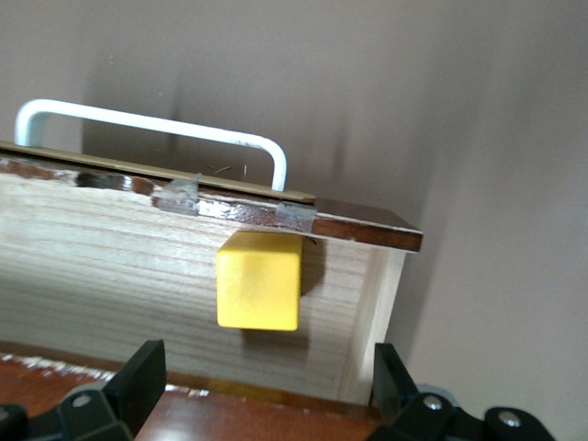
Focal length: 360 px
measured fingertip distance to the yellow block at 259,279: 5 cm
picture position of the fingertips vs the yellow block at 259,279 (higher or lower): lower
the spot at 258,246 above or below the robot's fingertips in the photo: above
